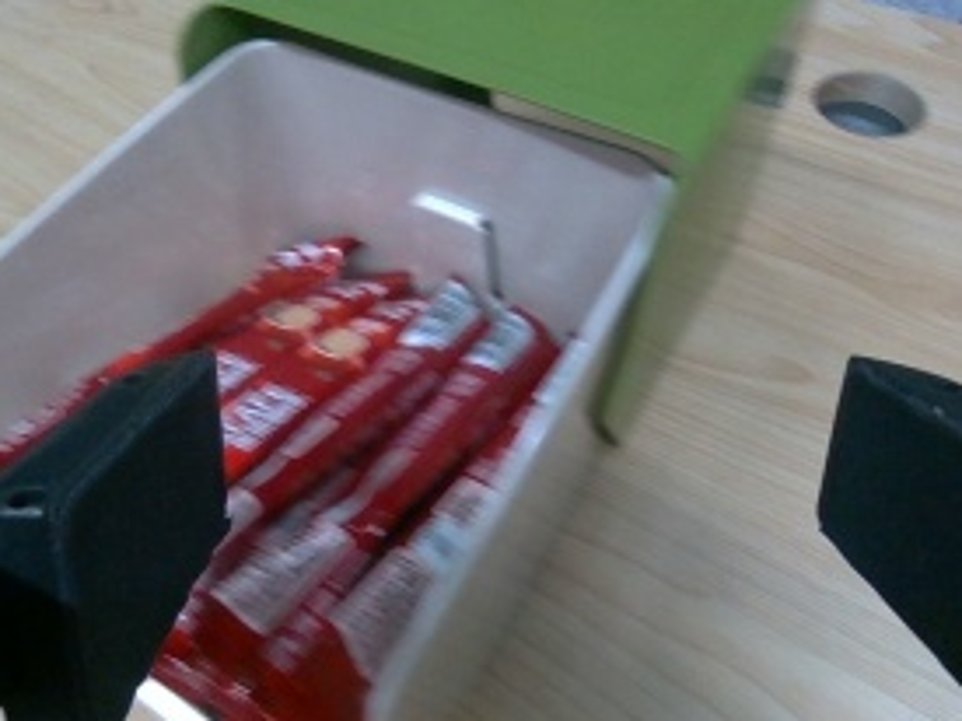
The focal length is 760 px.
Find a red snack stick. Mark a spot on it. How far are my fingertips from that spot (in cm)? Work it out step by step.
Where the fingertips would meet: at (506, 404), depth ≈ 11.2 cm
Red snack stick: at (362, 414), depth ≈ 19.1 cm
Ahead = object depth - fingertip depth = 19.1 - 11.2 = 7.9 cm
Right of the fingertips ≈ -3.0 cm
Down from the fingertips ≈ 0.7 cm
Distance = sqrt(ahead^2 + right^2 + down^2) = sqrt(7.9^2 + (-3.0)^2 + 0.7^2) = 8.5 cm
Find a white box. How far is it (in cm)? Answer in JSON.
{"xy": [295, 148], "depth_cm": 23.8}
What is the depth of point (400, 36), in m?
0.188
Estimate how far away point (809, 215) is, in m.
0.321
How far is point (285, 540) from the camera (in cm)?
16.0
